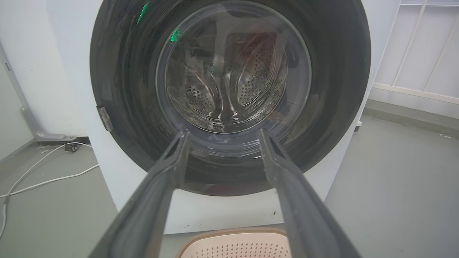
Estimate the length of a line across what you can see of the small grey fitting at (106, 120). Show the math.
True span: about 5.0 cm
Endpoints: (100, 105), (111, 132)
Span in pixels = sqrt((111 - 100)^2 + (132 - 105)^2) = 29 px
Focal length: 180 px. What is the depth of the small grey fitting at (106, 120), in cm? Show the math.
Distance from the camera = focal length * true span / span in pixels = 180 * 5.0 / 29 = 31.0 cm
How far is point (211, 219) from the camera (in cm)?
52.7
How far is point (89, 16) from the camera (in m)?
0.27
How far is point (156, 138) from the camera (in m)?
0.36
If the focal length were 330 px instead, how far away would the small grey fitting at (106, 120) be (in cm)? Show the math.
Distance from the camera = focal length * true span / span in pixels = 330 * 5.0 / 29 = 56.9 cm
